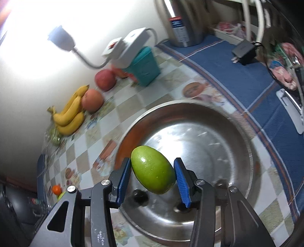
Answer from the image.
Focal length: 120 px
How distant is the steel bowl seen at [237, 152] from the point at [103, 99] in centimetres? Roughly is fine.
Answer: About 37 centimeters
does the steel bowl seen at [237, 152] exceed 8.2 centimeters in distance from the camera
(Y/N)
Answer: Y
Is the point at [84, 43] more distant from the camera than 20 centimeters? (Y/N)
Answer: Y
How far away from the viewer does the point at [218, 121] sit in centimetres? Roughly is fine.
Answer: About 16 centimeters
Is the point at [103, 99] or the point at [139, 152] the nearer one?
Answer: The point at [139, 152]
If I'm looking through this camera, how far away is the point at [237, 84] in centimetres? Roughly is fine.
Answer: About 19 centimeters
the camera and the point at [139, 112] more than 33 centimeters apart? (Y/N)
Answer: N
